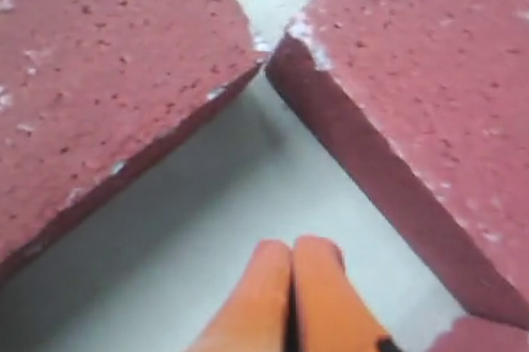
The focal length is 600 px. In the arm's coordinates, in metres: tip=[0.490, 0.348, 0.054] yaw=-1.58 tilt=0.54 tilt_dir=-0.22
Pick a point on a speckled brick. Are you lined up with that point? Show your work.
Speckled brick: pixel (75, 38)
Spot straight below the gripper: (280, 273)
Error right in the image ≈ -0.047 m
Error up in the image ≈ 0.052 m
Image right, in the arm's axes = (cos(yaw), sin(yaw)) = (cos(-1.58), sin(-1.58)) = (-0.009, -1.000)
Image up, in the arm's axes = (-sin(yaw), cos(yaw)) = (1.000, -0.009)
Move = error right * image right + error up * image up = -0.047 * (-0.009, -1.000) + 0.052 * (1.000, -0.009) = (0.052, 0.047) m
New position = tip + move = (0.490, 0.348) + (0.052, 0.047) = (0.542, 0.395) m
Length of the move = sqrt(0.052^2 + 0.047^2) = 0.070 m
Lined up (within 0.02 m)? 0.070 >= 0.02, so no
